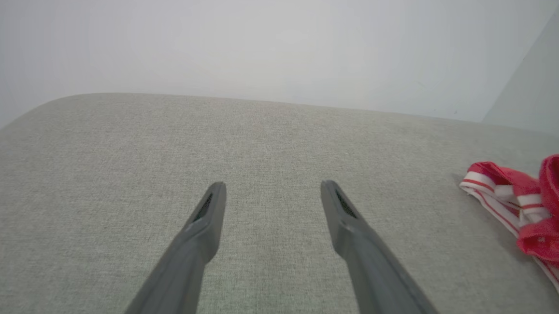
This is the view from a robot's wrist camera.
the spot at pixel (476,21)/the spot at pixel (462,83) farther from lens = The spot at pixel (462,83).
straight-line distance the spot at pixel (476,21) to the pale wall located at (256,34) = 19.8 inches.
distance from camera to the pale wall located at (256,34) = 19.9 inches.
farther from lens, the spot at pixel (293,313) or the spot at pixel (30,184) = The spot at pixel (30,184).
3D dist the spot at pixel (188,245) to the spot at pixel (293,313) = 4.6 inches.
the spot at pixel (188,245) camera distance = 2.7 inches.
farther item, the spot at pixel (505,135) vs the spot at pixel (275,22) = The spot at pixel (275,22).
